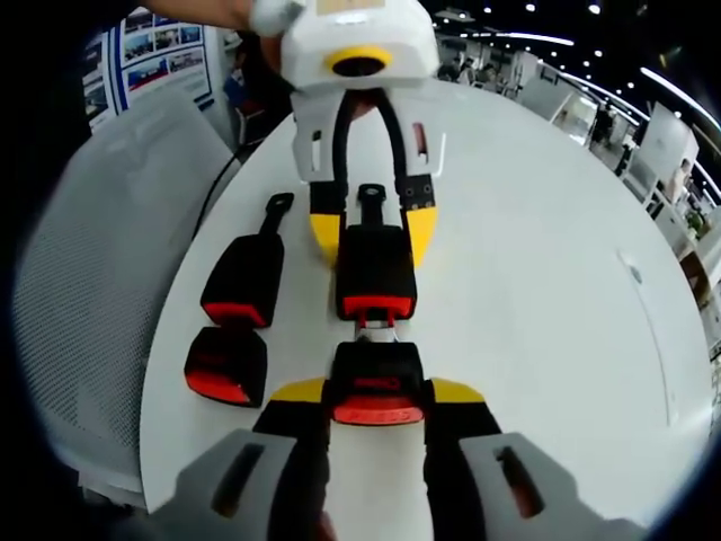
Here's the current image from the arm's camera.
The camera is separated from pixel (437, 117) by twelve centimetres.
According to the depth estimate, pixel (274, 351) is fifteen centimetres from the camera.
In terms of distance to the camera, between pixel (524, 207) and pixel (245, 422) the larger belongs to pixel (524, 207).
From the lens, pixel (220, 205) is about twenty-four centimetres away.
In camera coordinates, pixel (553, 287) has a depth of eighteen centimetres.
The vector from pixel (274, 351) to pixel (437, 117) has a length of eighteen centimetres.
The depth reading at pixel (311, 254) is twenty centimetres.
